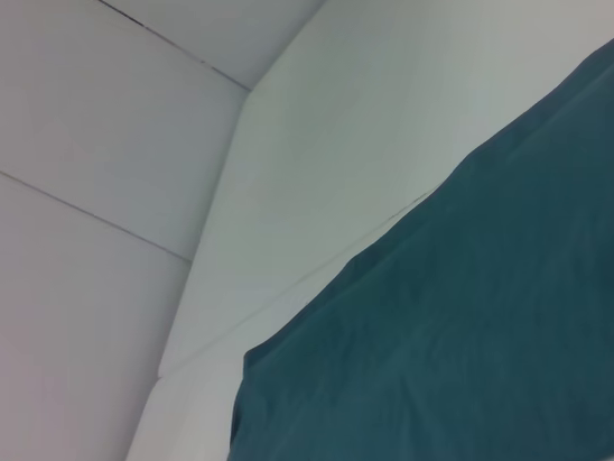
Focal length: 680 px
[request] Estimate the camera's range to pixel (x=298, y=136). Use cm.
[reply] 91.5 centimetres
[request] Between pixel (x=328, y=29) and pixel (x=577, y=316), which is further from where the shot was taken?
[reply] pixel (x=328, y=29)
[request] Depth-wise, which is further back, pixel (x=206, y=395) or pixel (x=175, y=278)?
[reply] pixel (x=175, y=278)
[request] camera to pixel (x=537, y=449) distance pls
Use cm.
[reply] 32.6 centimetres
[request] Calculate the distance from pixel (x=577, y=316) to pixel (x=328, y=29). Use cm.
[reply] 78.0 centimetres
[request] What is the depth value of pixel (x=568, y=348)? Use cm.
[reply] 33.6 centimetres
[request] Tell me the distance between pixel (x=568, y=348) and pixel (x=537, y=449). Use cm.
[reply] 5.1 centimetres
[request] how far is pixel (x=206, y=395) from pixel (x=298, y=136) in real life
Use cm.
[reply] 35.9 centimetres
